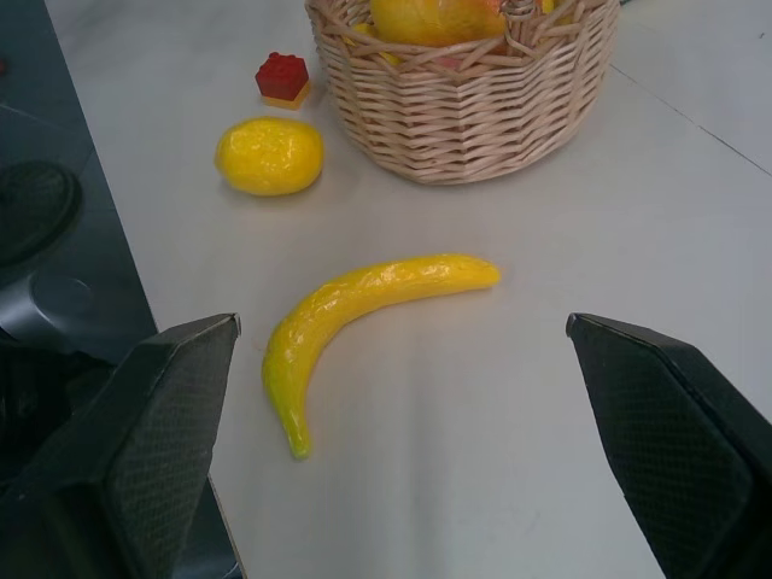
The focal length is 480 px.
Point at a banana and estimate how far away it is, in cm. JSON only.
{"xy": [355, 294], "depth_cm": 26.5}
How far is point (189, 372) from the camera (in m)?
0.077
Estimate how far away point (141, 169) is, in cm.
39.5
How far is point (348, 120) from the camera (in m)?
0.339
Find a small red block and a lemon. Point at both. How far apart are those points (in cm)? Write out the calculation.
Small red block: pixel (282, 77), depth ≈ 38.1 cm
Lemon: pixel (269, 156), depth ≈ 30.9 cm
Gap across the image ≈ 8.4 cm
Depth gap = 38.1 - 30.9 = 7.2 cm
Straight-line distance = sqrt(gap across the image^2 + depth gap^2) = sqrt(8.4^2 + 7.2^2) = 11.1 cm
